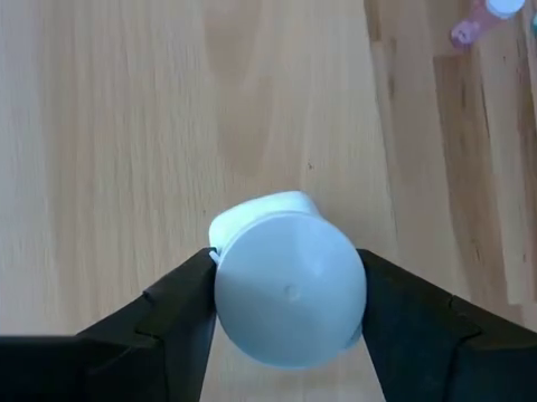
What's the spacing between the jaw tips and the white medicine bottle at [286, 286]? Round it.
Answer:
2 cm
